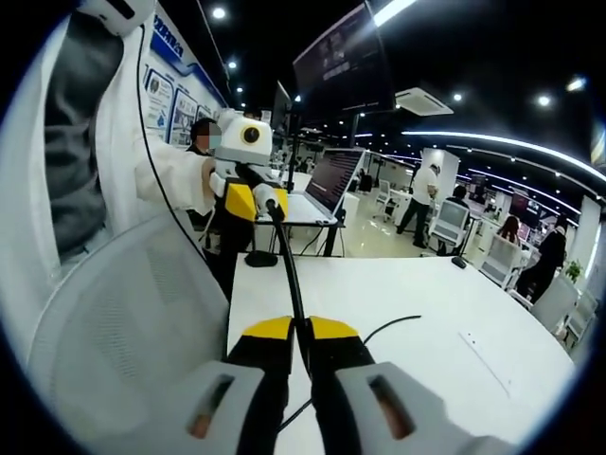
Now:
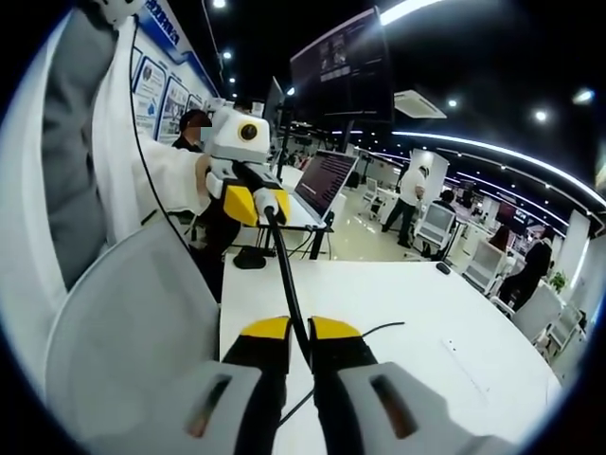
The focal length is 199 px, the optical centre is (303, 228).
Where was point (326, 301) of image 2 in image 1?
[339, 297]
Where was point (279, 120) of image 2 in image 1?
[288, 126]
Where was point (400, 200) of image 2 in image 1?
[413, 200]
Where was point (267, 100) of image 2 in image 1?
[274, 106]
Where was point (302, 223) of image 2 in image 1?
[313, 218]
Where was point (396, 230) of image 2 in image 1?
[411, 231]
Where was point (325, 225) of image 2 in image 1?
[336, 220]
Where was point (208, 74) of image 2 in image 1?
[215, 85]
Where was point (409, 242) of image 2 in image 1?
[424, 242]
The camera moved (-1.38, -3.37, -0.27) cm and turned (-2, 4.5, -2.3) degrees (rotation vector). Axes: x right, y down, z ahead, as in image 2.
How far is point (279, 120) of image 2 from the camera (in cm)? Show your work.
Match in image 1: (288, 126)
Lens distortion: too large to triangulate
Estimated depth ≈ 148.3 cm
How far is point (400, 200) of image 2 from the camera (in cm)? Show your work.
Match in image 1: (413, 200)
Lens distortion: too large to triangulate
Estimated depth ≈ 337.6 cm
